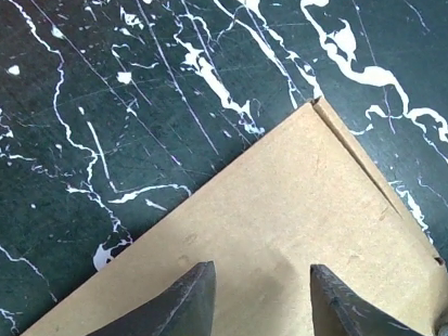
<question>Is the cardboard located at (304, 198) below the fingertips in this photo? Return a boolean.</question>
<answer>False.</answer>
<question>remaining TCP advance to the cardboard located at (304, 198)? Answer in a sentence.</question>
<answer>Measured along the approach axis, the fingertips are short of the cardboard by 36 millimeters.</answer>
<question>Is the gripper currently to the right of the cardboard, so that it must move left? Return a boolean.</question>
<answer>false</answer>
